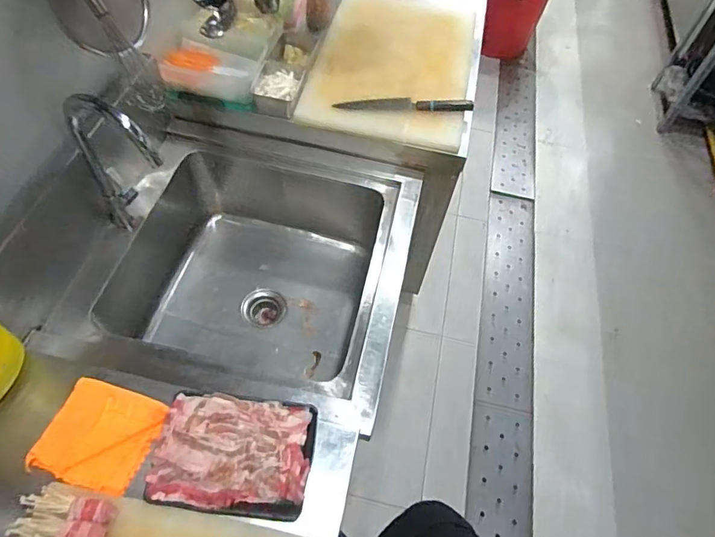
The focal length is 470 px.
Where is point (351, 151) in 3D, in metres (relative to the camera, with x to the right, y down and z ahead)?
(-0.015, -0.281, 1.135)

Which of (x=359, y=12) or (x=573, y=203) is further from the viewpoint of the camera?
(x=573, y=203)

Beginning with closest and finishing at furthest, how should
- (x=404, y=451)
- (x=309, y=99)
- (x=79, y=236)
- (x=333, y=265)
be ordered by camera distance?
(x=79, y=236) < (x=309, y=99) < (x=333, y=265) < (x=404, y=451)

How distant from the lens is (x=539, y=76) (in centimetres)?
248.1

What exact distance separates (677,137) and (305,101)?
1.98 metres

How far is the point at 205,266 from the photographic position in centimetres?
121.8

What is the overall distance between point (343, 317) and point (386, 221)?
0.27m

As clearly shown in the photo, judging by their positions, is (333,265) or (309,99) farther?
(333,265)

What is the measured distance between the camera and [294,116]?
1.09 m

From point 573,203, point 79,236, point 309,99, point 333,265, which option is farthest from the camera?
point 573,203

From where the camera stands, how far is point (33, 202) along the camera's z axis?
83.8 centimetres

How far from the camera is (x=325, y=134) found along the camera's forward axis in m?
1.13

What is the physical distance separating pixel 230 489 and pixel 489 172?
176.6cm

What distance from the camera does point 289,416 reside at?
72.0 cm

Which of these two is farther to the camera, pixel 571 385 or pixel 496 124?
pixel 496 124

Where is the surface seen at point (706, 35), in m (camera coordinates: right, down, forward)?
(1.582, -1.052, 2.136)

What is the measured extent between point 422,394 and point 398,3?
1.19 meters

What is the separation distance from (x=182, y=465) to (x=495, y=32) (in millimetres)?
2567

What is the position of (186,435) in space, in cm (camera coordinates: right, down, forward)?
(-24.6, 24.1, 68.0)

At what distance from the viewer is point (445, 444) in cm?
146.1

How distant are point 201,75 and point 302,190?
1.160 ft

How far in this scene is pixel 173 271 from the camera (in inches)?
46.64

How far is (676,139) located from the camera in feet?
7.28
